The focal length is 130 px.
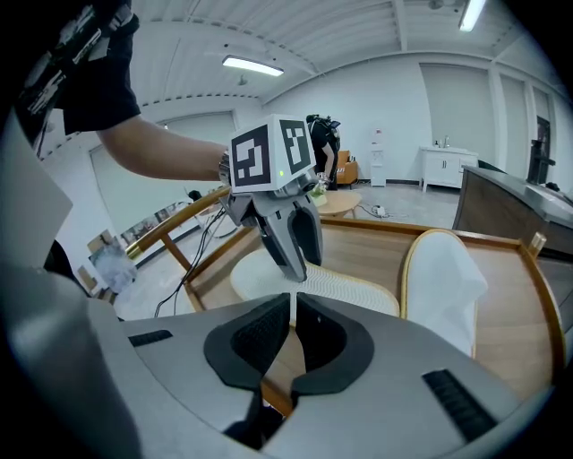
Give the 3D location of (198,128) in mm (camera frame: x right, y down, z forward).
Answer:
(-2216, -2335, 2357)

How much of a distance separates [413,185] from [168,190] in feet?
16.744

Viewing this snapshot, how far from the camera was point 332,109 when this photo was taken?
2357 mm

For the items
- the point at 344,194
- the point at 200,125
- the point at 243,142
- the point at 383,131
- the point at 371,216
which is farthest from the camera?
the point at 200,125

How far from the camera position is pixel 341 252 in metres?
0.225

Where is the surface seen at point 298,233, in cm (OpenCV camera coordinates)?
(0.9, 0.8, 21.4)

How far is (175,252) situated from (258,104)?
465.7cm

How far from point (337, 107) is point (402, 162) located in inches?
70.42

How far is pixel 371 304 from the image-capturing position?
0.400 feet

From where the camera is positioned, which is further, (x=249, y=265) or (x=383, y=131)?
(x=383, y=131)

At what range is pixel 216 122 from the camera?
8.534ft

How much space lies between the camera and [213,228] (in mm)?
2024

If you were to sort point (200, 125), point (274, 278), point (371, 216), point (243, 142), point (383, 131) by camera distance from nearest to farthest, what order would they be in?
point (243, 142), point (274, 278), point (371, 216), point (383, 131), point (200, 125)

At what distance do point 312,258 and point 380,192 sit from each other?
2600 mm

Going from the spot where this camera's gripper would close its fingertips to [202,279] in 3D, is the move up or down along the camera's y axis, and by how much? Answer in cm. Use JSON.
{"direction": "down", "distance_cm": 5.6}

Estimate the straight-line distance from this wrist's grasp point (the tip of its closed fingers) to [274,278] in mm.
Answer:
96

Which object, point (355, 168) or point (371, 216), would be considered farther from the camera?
point (355, 168)

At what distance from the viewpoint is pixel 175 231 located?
2.387 metres

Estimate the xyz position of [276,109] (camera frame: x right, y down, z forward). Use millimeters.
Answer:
(-472, -3288, 3036)

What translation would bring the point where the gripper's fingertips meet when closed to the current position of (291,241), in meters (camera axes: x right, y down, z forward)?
(0.005, -0.038, 0.054)

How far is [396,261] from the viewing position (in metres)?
0.173

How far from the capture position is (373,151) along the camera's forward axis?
217.8 centimetres

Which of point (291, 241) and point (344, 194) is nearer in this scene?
point (291, 241)

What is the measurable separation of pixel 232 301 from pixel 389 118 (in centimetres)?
337.3

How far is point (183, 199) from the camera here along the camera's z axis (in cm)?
246.5

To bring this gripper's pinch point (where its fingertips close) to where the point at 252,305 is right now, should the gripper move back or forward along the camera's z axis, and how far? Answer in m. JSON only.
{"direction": "back", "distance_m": 0.025}

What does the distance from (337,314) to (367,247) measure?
170 mm
